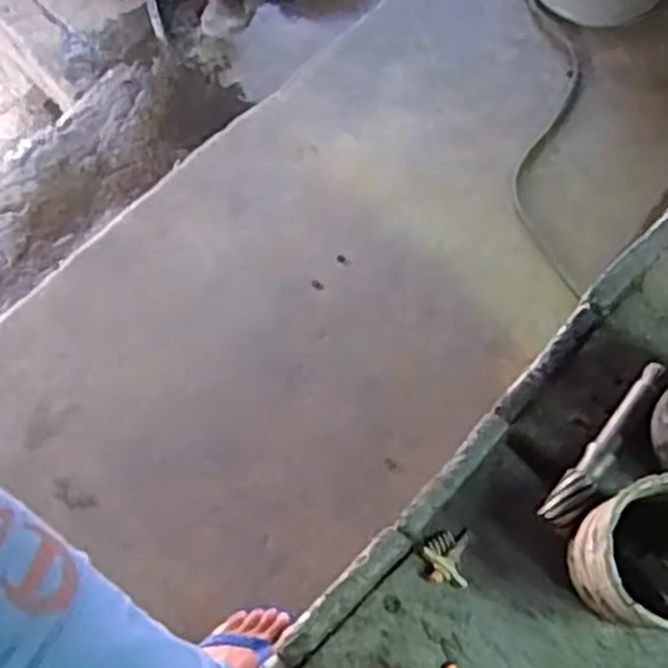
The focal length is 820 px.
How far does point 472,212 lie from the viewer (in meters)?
1.574

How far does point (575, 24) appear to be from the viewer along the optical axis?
5.633 feet

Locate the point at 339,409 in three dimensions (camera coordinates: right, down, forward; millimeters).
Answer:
(12, 125, 1408)

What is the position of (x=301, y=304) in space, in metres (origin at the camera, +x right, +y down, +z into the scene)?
(-0.057, -0.057, 1.512)

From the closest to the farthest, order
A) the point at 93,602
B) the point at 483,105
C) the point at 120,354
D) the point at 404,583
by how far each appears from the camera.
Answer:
the point at 93,602 → the point at 404,583 → the point at 120,354 → the point at 483,105

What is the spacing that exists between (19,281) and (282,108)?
2.379 feet

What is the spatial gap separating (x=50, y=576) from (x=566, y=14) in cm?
173.9

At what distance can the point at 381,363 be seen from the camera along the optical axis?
1.441 metres

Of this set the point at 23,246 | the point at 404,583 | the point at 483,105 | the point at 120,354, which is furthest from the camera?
the point at 23,246

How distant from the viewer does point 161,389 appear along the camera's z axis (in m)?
1.461

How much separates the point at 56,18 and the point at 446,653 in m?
2.199

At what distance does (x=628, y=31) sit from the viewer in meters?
1.711

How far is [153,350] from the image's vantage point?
1.496 m

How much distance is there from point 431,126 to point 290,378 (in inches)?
23.71

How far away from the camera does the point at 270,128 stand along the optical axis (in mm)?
1614

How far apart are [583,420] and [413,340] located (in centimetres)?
96.5

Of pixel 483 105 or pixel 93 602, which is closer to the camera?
pixel 93 602

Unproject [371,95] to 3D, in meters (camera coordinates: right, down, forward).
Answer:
(0.079, -0.491, 1.659)

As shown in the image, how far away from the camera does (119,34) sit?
2.186 m

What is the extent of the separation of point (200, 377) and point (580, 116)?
909mm

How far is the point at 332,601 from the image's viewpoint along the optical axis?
1.543 ft

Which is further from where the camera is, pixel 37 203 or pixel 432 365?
pixel 37 203
